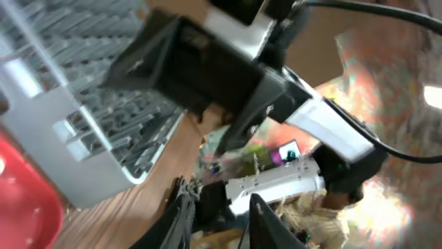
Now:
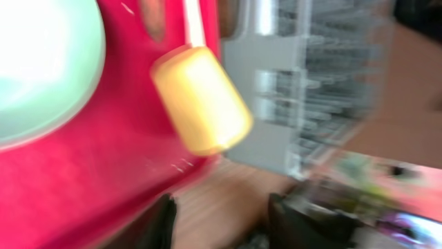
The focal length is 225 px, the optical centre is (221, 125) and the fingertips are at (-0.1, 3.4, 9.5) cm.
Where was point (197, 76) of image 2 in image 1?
out of view
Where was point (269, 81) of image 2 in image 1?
[65, 127]
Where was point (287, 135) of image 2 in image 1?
[107, 158]
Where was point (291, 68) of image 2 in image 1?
[75, 108]
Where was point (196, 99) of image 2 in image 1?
out of view
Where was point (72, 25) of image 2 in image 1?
out of view
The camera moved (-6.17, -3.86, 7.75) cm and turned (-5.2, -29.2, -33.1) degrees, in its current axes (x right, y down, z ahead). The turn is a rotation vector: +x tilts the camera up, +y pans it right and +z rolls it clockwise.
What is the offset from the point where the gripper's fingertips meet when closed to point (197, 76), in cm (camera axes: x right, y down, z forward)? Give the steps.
In image 1: out of view, so can't triangulate
Estimated depth ≈ 16.3 cm
Right of the camera = (x - centre x) · depth / focal length = (197 - 221) · 16.3 / 225 = -1.7 cm
Down from the camera = (y - centre y) · depth / focal length = (76 - 125) · 16.3 / 225 = -3.5 cm
Offset = (right, down, depth) - fingertips = (-1.7, -3.5, 16.3) - (-0.1, 3.4, 9.5) = (-1.6, -6.9, 6.8) cm
Between the fingers? no
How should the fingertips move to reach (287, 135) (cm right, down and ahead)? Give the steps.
In image 1: (107, 158)
Lens distortion: small
Without the rotation = (107, 158) rotated by (5.2, 29.2, 33.1) degrees = (231, 106)
Parallax in x = 231 - 287 = -56 px
Pixels from centre = 231 - 221 = 10 px
Depth = (focal length · move right - pixels from centre · move ahead) / parallax = (225 · (-6.17) - 10 · 7.75) / (-56) = (-1388.25 - 77.5) / (-56) = -1465.75 / (-56) = 26.2 cm
Right of the camera = (x - centre x) · depth / focal length = (287 - 221) · 26.2 / 225 = 7.7 cm
Down from the camera = (y - centre y) · depth / focal length = (135 - 125) · 26.2 / 225 = 1.2 cm
Offset = (right, down, depth) - fingertips = (7.7, 1.2, 26.2) - (-0.1, 3.4, 9.5) = (7.8, -2.2, 16.7) cm
Between the fingers? no
